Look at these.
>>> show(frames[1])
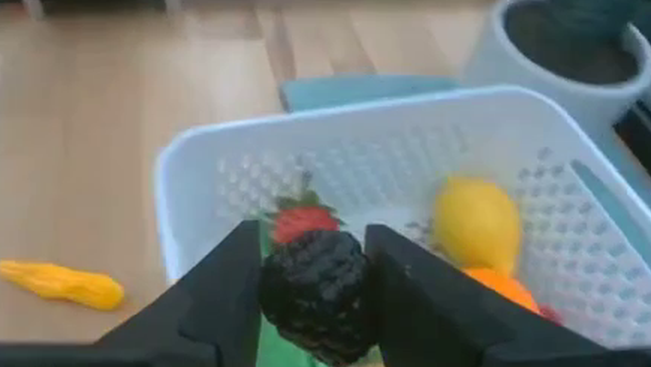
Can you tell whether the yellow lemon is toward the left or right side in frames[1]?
Right.
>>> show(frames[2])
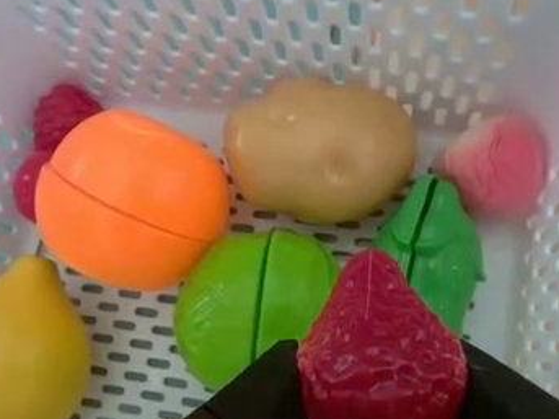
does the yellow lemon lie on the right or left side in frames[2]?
Left.
